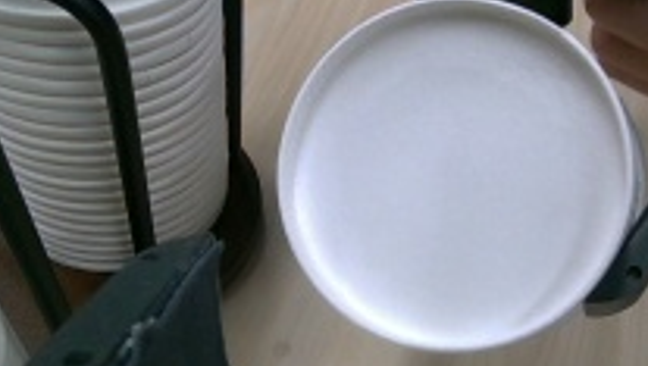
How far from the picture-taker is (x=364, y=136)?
10.8cm

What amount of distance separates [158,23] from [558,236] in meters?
0.12

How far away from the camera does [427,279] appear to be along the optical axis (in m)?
0.10

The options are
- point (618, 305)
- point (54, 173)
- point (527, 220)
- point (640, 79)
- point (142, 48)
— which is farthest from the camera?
point (640, 79)

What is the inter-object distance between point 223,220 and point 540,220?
0.555 ft

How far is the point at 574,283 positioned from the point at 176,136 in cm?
13.9

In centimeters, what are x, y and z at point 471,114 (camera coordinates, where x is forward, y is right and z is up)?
(10.2, 2.2, 1.0)

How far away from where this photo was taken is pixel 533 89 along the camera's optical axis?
9.9cm

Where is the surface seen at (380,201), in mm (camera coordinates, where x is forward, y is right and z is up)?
(107, 9, -3)

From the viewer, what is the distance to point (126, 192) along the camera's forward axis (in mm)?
189

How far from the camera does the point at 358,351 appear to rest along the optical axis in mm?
232

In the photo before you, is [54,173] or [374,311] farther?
[54,173]

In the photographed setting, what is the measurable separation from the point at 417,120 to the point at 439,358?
0.487 ft

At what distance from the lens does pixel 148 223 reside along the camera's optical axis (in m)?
0.20

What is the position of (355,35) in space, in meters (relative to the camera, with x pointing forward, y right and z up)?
(0.107, 0.005, 0.023)

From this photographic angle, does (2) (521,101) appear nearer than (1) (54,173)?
Yes

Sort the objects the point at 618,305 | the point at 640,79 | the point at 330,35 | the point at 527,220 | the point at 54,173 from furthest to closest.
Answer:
the point at 330,35 > the point at 640,79 > the point at 54,173 > the point at 618,305 > the point at 527,220

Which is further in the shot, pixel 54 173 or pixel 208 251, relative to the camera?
pixel 54 173

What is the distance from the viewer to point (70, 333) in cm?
7.5

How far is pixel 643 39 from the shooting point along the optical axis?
7.84 inches

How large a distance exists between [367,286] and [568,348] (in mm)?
163

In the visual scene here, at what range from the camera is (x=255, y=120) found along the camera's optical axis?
308mm

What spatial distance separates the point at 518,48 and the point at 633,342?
7.31 inches
